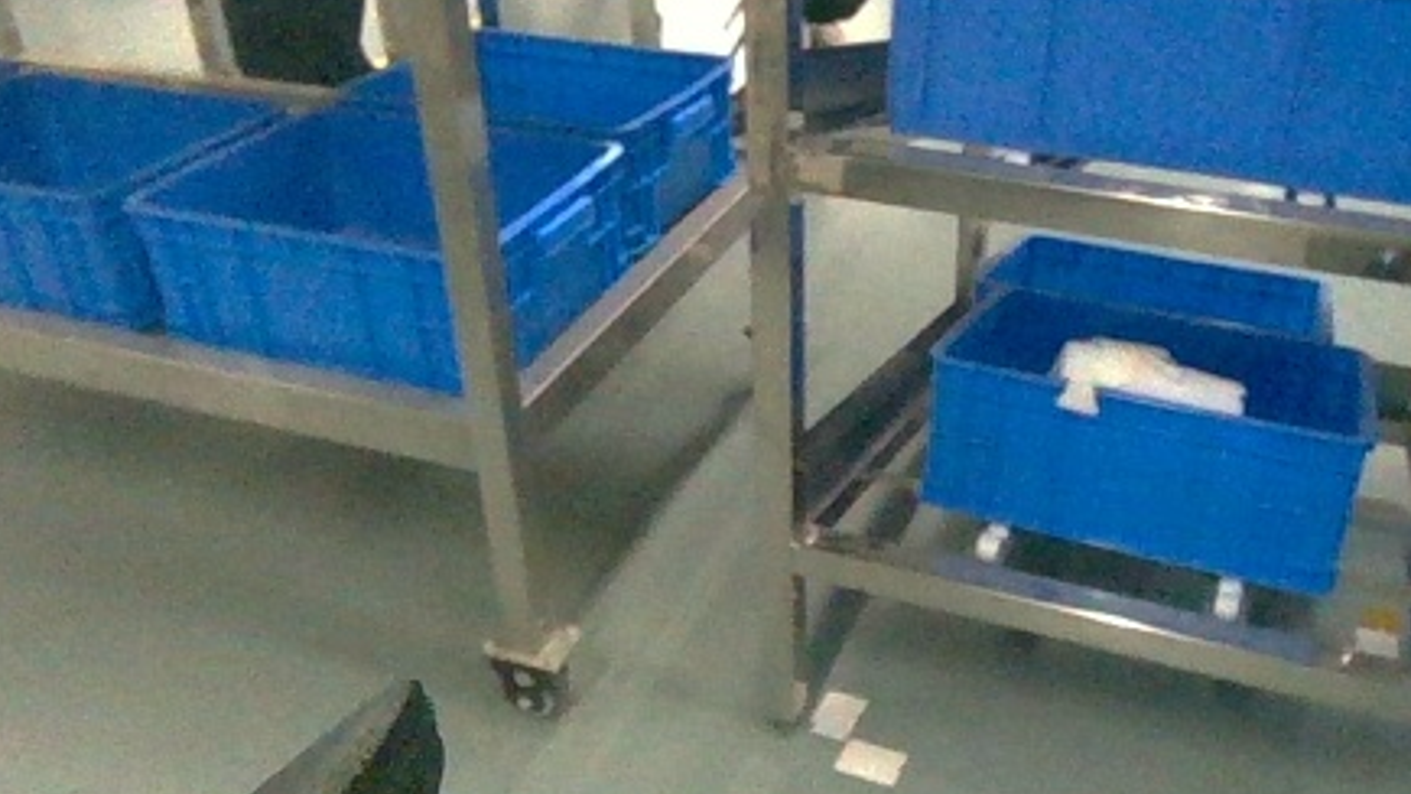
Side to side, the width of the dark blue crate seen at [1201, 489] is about 409 millimeters.
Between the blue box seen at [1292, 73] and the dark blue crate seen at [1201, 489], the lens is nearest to the blue box.
